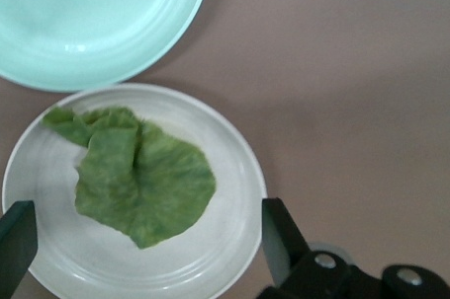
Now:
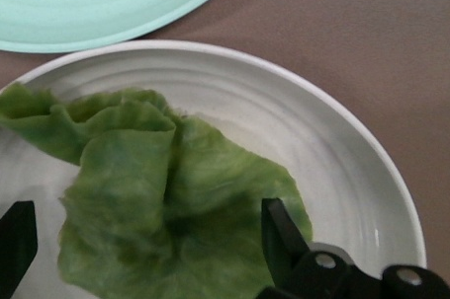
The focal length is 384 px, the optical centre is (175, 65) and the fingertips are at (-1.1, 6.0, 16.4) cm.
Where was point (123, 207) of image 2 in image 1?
[112, 169]
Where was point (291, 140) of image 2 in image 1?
[200, 131]
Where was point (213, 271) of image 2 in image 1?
[160, 204]
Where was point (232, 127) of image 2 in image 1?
[169, 125]
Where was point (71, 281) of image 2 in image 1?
[83, 213]
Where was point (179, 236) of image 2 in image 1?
[141, 184]
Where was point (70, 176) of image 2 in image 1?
[83, 153]
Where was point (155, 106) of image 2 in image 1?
[127, 115]
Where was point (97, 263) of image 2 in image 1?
[97, 201]
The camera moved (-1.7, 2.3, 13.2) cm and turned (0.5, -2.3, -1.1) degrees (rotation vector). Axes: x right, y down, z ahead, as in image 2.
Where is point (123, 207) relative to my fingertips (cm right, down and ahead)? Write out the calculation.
Same point in image 1: (112, 169)
Lens distortion: small
Corrected for the turn = (112, 169) rotated by (-0.5, 2.3, 1.1) degrees = (126, 171)
Parallax in y = 171 − 207 = -36 px
Pixels from centre = 171 − 65 = 106 px
Depth = (focal length × move down − pixels from centre × move ahead) / parallax = (384 × 2.3 − 106 × 13.2) / (-36) = (883.2 − 1399.2) / (-36) = -516 / (-36) = 14.3 cm
Right of the camera = (x − centre x) × depth / focal length = (123 − 175) × 14.3 / 384 = -1.9 cm
Down from the camera = (y − centre y) × depth / focal length = (207 − 65) × 14.3 / 384 = 5.3 cm
From the fingertips = (right, down, depth) − fingertips = (-1.9, 5.3, 14.3) − (-1.1, 6.0, 16.4) = (-0.8, -0.7, -2.1) cm
If I closed now, would that point be between the fingertips? yes
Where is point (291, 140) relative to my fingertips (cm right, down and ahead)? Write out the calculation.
Same point in image 1: (200, 131)
Lens distortion: small
Corrected for the turn = (200, 131) rotated by (-0.5, 2.3, 1.1) degrees = (214, 135)
Parallax in x = 214 − 291 = -77 px
Pixels from centre = 214 − 175 = 39 px
Depth = (focal length × move right − pixels from centre × move ahead) / parallax = (384 × (-1.7) − 39 × 13.2) / (-77) = (-652.8 − 514.8) / (-77) = -1167.6 / (-77) = 15.2 cm
Right of the camera = (x − centre x) × depth / focal length = (291 − 175) × 15.2 / 384 = 4.6 cm
Down from the camera = (y − centre y) × depth / focal length = (140 − 65) × 15.2 / 384 = 3.0 cm
From the fingertips = (right, down, depth) − fingertips = (4.6, 3.0, 15.2) − (-1.1, 6.0, 16.4) = (5.7, -3.0, -1.2) cm
If I closed now, would that point be between the fingertips? no
